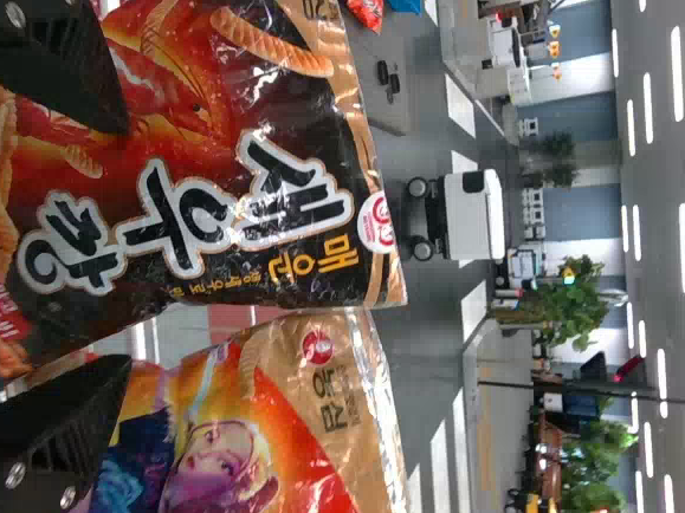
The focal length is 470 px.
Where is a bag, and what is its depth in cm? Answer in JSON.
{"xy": [239, 194], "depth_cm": 17.7}
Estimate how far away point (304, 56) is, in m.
0.177
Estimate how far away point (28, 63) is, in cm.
11.9
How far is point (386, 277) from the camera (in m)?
0.180
